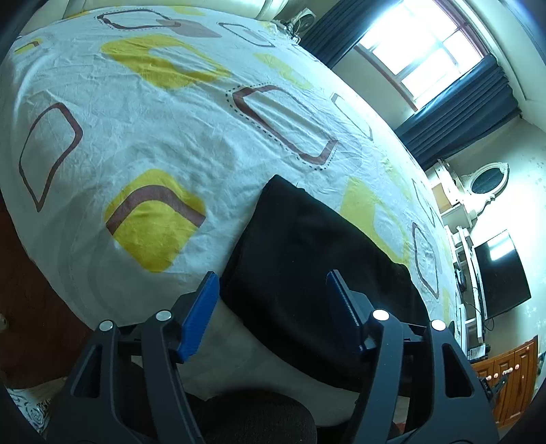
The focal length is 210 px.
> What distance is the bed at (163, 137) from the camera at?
0.186 meters.
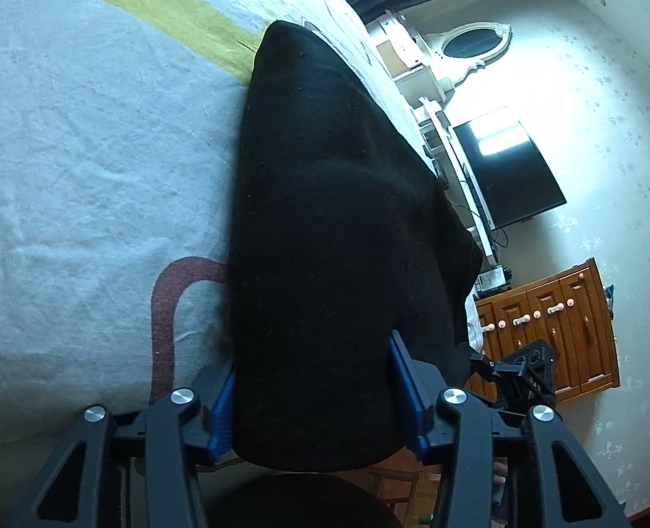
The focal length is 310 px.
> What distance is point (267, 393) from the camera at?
0.091 meters.
